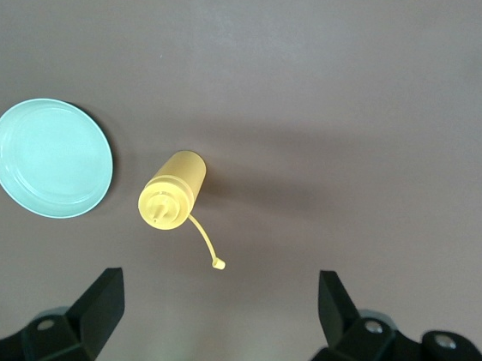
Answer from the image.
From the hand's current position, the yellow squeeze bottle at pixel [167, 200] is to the left.
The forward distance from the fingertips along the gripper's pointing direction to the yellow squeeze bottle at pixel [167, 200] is twenty-two centimetres.
